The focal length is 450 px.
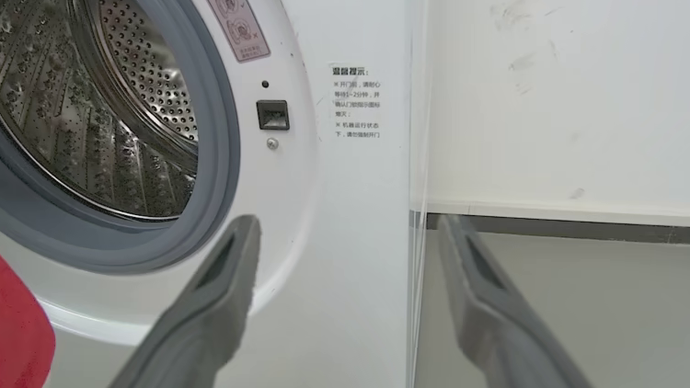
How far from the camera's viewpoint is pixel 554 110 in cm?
84.5

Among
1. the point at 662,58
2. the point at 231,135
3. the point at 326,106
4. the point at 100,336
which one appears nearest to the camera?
the point at 326,106

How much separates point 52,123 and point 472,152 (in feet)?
2.35

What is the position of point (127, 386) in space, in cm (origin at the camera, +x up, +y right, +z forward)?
(-2.9, -3.3, 6.7)

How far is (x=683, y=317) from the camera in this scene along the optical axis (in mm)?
751

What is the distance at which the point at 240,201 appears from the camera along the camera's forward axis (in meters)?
0.38

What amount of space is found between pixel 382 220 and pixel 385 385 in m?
0.19

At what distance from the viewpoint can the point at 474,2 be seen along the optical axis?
2.565 feet

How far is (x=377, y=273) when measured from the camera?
0.36m

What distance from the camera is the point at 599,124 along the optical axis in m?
0.84

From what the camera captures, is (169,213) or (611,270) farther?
(611,270)

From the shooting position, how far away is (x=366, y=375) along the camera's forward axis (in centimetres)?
42.8

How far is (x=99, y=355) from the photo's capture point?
0.50m

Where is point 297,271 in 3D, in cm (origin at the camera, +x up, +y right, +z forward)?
(-6.4, -4.0, 37.6)

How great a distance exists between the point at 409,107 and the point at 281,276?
0.18m

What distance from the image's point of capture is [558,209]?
0.93 metres

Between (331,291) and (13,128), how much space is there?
423 millimetres

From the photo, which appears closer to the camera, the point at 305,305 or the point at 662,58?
the point at 305,305

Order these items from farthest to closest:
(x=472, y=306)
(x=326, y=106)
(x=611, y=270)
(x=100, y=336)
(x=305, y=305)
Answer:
1. (x=611, y=270)
2. (x=100, y=336)
3. (x=305, y=305)
4. (x=326, y=106)
5. (x=472, y=306)

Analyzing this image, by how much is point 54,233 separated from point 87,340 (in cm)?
12.5

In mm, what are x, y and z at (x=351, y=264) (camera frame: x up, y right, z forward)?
(-56, 5, 361)

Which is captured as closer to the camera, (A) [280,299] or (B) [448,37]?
(A) [280,299]

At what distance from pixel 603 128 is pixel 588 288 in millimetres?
297
